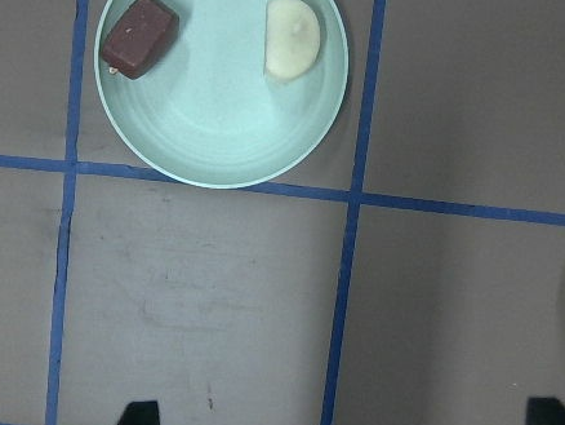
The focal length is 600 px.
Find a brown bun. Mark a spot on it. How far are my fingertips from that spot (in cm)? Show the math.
Where the fingertips would meet: pixel (338, 413), depth ≈ 16.0 cm
Brown bun: pixel (137, 35), depth ≈ 45.1 cm
Forward = object depth − fingertip depth = 45.1 − 16.0 = 29.1 cm
Right of the fingertips ≈ -13.1 cm
Down from the fingertips ≈ -17.9 cm
Straight-line distance = √(forward² + right² + down²) = √(29.1² + (-13.1)² + (-17.9)²) = 36.6 cm
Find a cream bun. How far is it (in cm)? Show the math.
Pixel: (293, 38)
Opposite edges: (265, 38), (320, 38)
Apparent size = 320 − 265 = 55 px
True size ≈ 4.3 cm
Depth = focal length × true size ÷ apparent size = 600 × 4.3 ÷ 55 = 46.9 cm
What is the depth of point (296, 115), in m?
0.496
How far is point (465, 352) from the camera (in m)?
0.521
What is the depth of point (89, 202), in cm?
50.8
